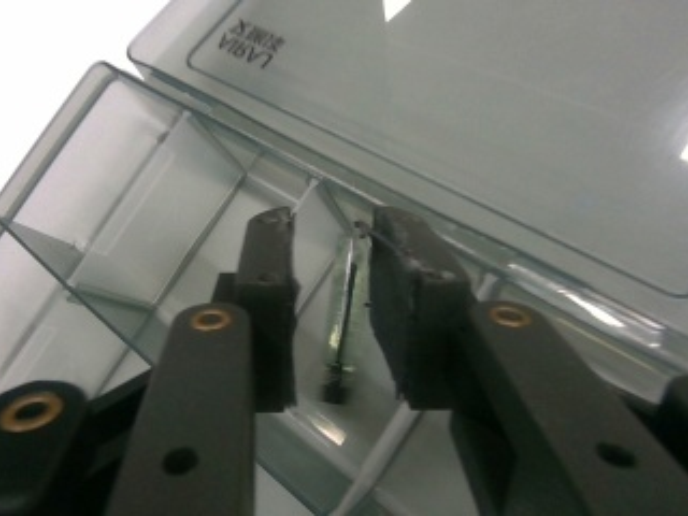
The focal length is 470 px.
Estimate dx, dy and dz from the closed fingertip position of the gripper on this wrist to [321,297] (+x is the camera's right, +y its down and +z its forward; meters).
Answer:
(-0.005, 0.006, 0.039)

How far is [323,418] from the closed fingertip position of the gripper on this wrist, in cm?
5.2

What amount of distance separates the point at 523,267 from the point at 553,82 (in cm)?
6.3

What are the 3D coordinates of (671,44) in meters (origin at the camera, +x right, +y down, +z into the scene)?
(0.098, -0.064, 0.150)

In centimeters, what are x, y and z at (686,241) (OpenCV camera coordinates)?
(9.2, -0.4, 13.4)

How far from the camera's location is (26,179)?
0.148 metres

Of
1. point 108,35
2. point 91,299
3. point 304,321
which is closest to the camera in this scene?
point 91,299

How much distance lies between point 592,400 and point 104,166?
0.565 ft

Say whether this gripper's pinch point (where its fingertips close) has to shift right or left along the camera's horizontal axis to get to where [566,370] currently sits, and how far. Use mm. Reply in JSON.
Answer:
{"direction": "right", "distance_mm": 31}

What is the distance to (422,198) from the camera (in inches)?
6.09

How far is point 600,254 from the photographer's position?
13.8 cm

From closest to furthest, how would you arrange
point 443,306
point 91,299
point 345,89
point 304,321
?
point 443,306 < point 91,299 < point 304,321 < point 345,89

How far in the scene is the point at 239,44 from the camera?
19.2cm

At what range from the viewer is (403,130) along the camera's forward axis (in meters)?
0.163

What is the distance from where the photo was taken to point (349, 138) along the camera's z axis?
16.7 cm

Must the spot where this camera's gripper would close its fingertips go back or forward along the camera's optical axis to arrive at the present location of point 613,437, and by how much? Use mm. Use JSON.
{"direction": "back", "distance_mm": 59}

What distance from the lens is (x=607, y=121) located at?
0.148 meters

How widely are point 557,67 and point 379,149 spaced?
0.202ft

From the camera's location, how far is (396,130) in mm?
164

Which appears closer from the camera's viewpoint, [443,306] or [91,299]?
[443,306]

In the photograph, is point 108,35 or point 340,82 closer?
point 340,82

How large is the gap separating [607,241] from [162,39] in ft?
0.637

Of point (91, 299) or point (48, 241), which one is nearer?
point (91, 299)

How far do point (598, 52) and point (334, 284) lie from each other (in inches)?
4.37

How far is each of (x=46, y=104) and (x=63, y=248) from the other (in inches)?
3.80

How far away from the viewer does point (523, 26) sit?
0.164 m

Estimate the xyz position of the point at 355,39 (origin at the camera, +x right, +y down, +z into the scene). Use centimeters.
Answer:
(0.4, -8.3, 17.9)
